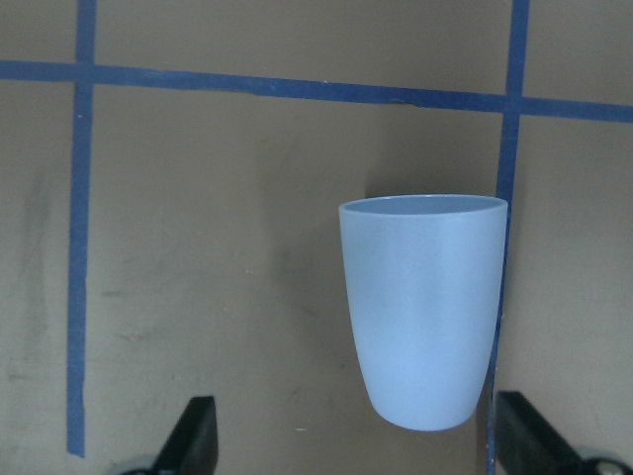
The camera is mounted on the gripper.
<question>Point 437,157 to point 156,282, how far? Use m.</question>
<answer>0.174 m.</answer>
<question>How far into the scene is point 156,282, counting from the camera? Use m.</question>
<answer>0.258 m.</answer>
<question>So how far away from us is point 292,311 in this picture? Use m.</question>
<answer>0.264 m.</answer>
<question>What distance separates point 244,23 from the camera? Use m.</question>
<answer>0.250 m.</answer>
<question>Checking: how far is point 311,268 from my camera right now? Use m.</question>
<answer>0.263 m.</answer>
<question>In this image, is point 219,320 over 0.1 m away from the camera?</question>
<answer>Yes.</answer>
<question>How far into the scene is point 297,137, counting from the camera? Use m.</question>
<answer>0.256 m.</answer>
